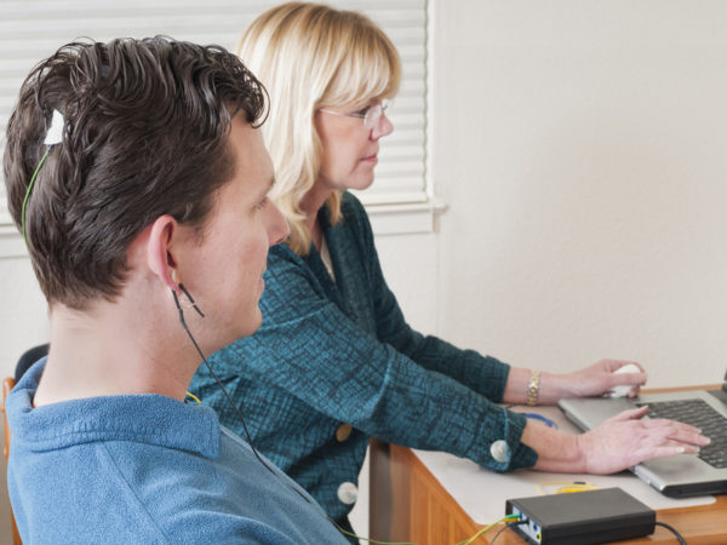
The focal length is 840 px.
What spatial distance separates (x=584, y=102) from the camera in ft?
7.63

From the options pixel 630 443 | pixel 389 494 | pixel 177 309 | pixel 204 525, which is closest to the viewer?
pixel 204 525

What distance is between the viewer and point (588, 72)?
2.31 meters

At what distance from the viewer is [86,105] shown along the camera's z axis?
676 mm

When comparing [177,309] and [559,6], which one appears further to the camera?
[559,6]

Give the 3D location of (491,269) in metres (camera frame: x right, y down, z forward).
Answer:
(0.36, -0.01, 2.35)

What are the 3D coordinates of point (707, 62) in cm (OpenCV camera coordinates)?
(97, -60, 239)

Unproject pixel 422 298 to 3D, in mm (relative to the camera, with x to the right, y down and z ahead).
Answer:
(162, 72, 2320)

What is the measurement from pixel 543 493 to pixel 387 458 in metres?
0.39

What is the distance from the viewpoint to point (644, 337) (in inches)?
98.8

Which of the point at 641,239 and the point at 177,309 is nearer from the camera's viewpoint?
the point at 177,309

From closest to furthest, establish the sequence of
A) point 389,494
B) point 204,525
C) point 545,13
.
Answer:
point 204,525
point 389,494
point 545,13

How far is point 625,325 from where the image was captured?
249 cm

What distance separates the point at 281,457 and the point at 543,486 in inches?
17.0

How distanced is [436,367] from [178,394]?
1.04 metres

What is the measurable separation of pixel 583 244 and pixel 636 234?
0.17m

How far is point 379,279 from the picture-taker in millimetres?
1742

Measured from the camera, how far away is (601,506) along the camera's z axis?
1122mm

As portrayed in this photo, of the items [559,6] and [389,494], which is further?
[559,6]

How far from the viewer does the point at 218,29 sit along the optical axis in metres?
2.09

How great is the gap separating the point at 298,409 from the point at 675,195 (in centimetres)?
152

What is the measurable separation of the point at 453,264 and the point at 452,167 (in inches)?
10.5

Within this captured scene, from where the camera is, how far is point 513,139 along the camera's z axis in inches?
90.1
